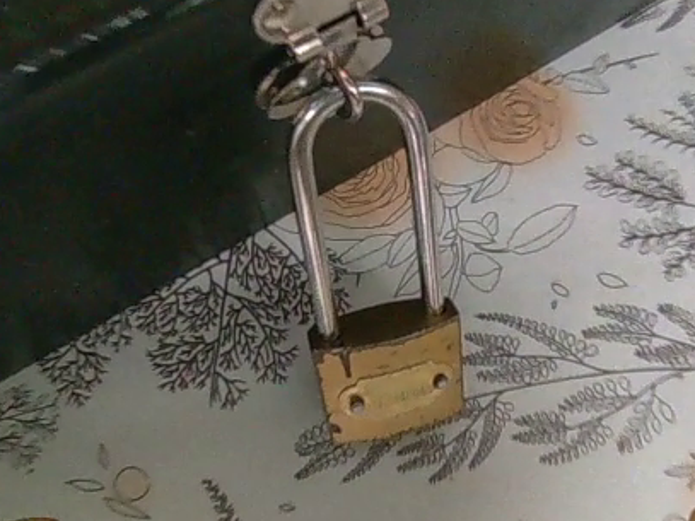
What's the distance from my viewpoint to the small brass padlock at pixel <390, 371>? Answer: Roughly 12.9 cm.
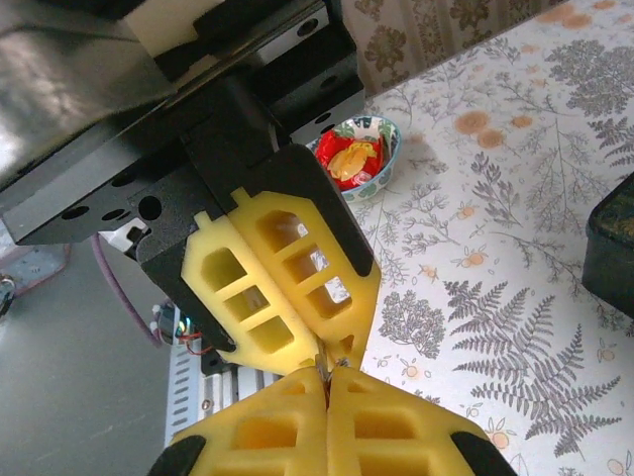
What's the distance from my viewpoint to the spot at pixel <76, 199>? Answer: Roughly 9.5 cm.
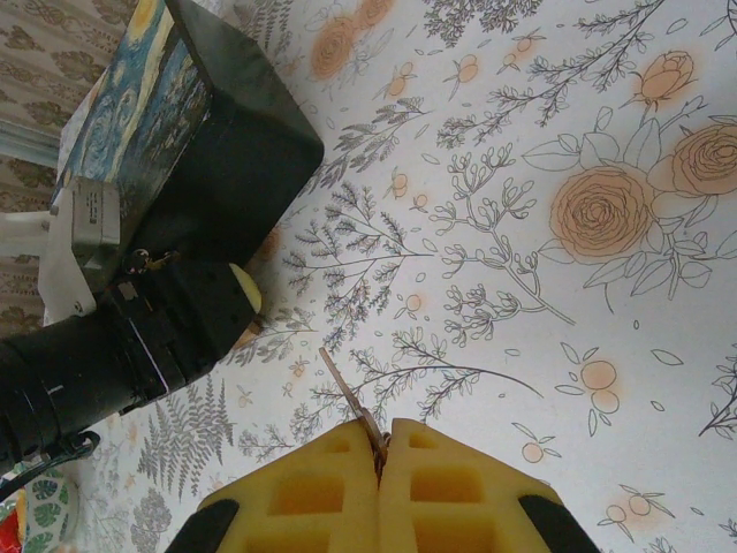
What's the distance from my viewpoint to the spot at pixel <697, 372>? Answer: Roughly 15.4 cm.
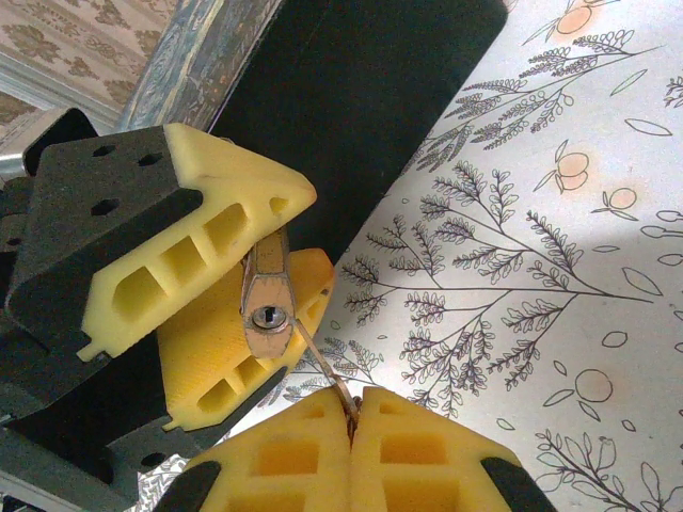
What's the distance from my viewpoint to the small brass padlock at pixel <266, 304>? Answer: Roughly 9.6 cm.
